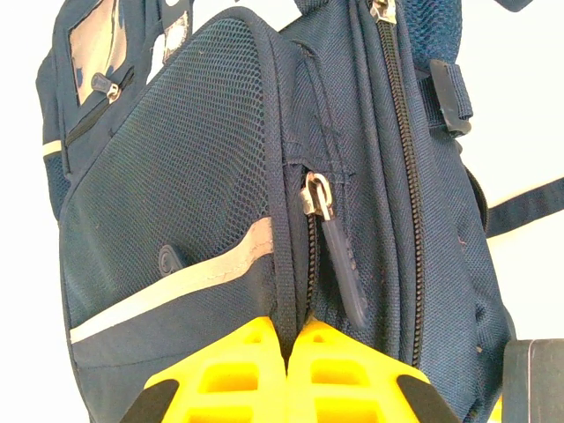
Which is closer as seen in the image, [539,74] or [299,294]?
[299,294]

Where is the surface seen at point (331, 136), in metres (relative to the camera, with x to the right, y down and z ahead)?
(0.015, -0.023, 0.106)

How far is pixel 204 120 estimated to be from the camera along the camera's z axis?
0.370ft

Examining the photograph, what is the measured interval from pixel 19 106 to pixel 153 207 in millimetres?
350

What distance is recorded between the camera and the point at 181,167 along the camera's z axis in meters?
0.121

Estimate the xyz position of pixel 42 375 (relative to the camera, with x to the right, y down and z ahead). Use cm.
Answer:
(-23.7, 16.4, 33.9)

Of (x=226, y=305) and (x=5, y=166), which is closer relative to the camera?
(x=226, y=305)

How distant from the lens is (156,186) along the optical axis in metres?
0.130

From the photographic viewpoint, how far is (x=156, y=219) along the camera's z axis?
0.433 ft

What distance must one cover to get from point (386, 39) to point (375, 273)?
0.075 metres

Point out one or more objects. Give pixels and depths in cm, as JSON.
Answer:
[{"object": "backpack", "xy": [176, 203], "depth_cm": 12.4}]

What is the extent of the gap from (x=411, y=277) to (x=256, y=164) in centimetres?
5.6

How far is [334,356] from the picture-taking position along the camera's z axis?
0.072 m

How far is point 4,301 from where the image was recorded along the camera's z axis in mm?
352

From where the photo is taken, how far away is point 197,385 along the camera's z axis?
0.062 metres

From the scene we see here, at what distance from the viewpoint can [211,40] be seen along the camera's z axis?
0.110 meters

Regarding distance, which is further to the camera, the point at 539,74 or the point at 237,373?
the point at 539,74

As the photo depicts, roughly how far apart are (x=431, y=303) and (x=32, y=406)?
1.337ft
